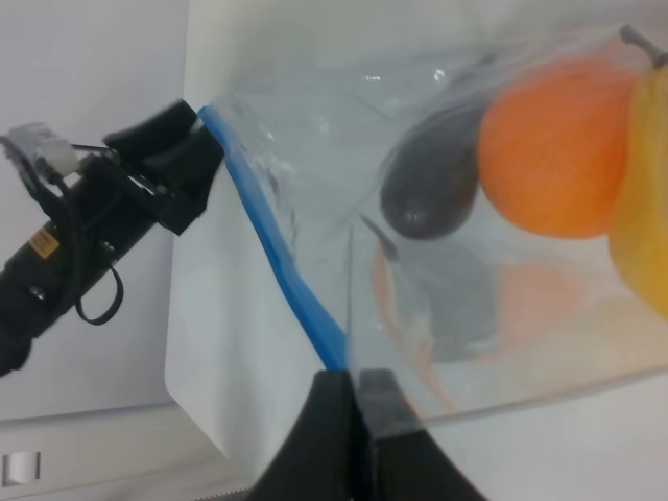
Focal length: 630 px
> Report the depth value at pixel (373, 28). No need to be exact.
Approx. 0.49 meters
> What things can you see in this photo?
I can see a clear plastic bag with a blue edge, a dark purple item, an orange item, a yellow item with a stem, and black robot gripper parts.
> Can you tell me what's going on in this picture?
Black robotic grippers are at a clear plastic bag with a blue edge, with colorful produce-like items at the bag on a pale surface.
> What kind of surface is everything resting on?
A plain, pale surface
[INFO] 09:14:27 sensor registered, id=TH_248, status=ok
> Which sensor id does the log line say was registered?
The log line says the registered sensor id is TH_248.
